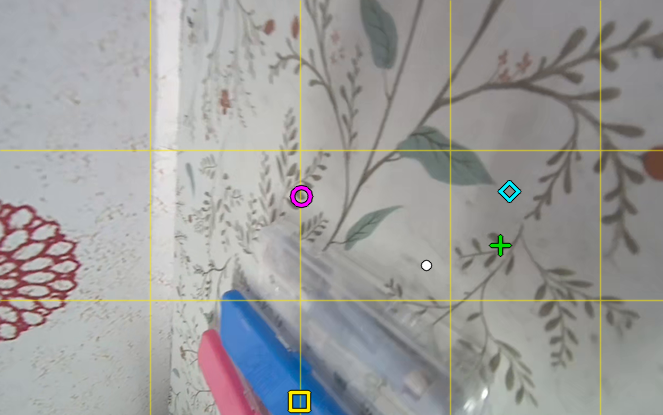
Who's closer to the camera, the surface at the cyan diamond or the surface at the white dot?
The surface at the cyan diamond.
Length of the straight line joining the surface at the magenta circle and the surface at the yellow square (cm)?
10.8 cm.
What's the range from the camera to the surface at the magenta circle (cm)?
20.3 cm.
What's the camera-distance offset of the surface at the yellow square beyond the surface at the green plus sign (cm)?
7.6 cm.
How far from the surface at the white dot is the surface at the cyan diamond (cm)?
4.3 cm.
